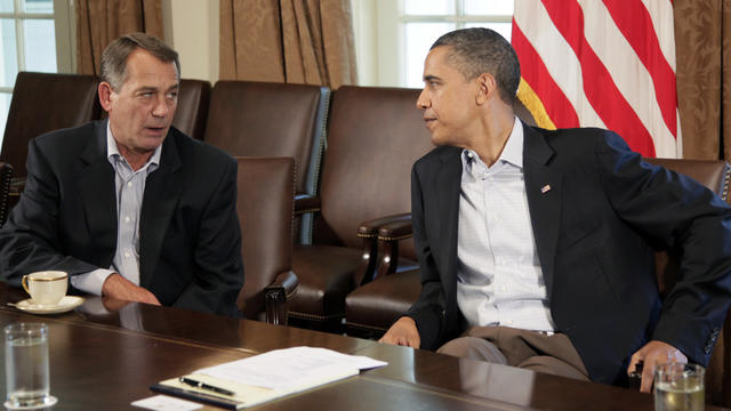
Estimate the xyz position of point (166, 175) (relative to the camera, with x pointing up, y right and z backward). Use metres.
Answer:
(0.08, -0.52, -2.53)

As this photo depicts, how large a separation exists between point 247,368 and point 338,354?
168 mm

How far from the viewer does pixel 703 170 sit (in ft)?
7.67

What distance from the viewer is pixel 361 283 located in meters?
3.47

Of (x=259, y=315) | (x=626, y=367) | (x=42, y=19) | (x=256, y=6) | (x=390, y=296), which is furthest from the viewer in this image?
(x=42, y=19)

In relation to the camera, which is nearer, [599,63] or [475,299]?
[475,299]

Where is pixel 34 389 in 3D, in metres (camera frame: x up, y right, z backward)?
(-0.27, -0.48, -1.40)

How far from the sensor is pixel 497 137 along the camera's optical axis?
7.88ft

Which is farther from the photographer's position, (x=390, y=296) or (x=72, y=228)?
(x=390, y=296)

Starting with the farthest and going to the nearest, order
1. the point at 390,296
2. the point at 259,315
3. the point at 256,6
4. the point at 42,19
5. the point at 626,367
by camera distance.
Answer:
the point at 42,19, the point at 256,6, the point at 390,296, the point at 259,315, the point at 626,367

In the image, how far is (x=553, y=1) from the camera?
3623 mm

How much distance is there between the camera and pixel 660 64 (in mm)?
3426

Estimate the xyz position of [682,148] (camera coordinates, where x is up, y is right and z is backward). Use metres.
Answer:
(0.21, 1.16, -3.55)

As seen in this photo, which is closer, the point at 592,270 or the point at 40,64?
the point at 592,270

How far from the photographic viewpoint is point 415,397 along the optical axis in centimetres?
144

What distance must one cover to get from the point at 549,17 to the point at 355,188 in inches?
40.4

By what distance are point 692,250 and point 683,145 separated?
1.55m

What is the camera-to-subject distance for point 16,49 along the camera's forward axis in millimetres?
6172

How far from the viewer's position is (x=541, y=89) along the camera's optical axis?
3.62 m

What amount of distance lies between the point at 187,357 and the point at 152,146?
0.98 metres

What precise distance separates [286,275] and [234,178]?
329 mm

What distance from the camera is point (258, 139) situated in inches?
169

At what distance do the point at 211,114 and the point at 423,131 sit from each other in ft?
3.72
